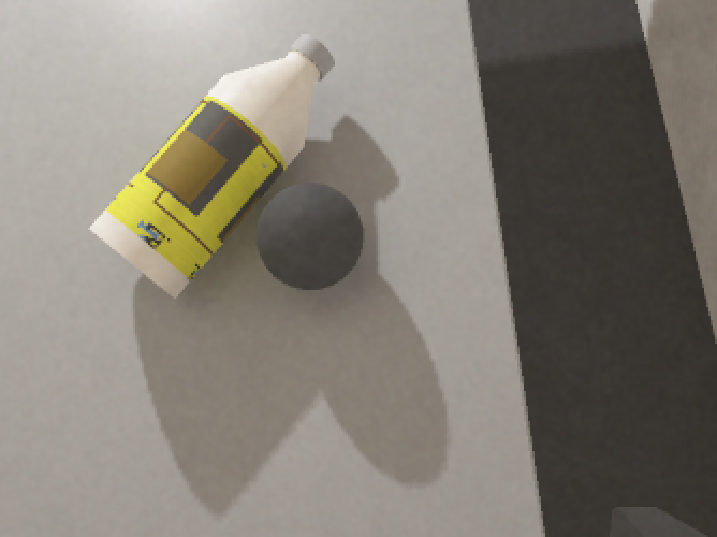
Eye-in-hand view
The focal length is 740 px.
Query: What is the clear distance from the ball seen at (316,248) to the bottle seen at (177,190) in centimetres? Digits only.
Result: 1.3
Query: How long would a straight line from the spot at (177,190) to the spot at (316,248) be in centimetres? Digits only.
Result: 9.3
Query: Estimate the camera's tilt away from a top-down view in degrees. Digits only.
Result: 20
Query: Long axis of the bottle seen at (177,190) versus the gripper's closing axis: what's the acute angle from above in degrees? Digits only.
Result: 50
